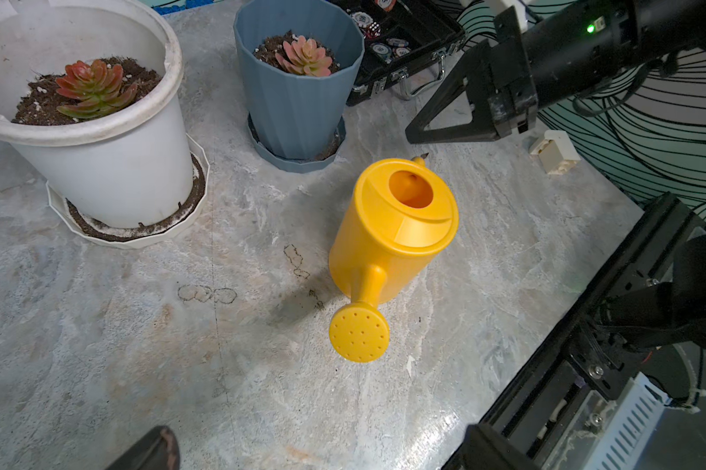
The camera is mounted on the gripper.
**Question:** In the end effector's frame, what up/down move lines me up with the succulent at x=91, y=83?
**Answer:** Up 10.7 cm.

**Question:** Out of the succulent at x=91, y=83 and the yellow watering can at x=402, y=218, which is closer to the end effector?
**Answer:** The yellow watering can.

